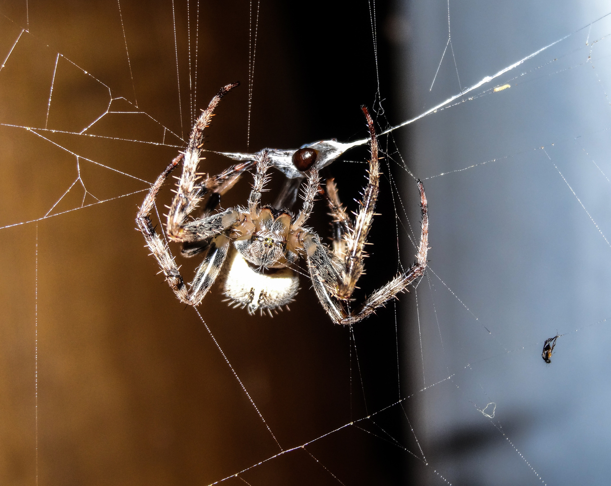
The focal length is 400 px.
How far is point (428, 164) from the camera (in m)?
0.059
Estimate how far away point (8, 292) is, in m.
0.036
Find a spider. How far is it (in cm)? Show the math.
Pixel: (270, 236)
Edge pixels: (141, 209), (424, 270)
Size in pixels = √((424 - 141)² + (270 - 209)²) = 289 px
Physical size ≈ 3.0 cm
Distance from the camera = focal length × physical size / size in pixels = 400 × 3.0 / 289 = 4.2 cm
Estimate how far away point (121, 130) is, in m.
0.040
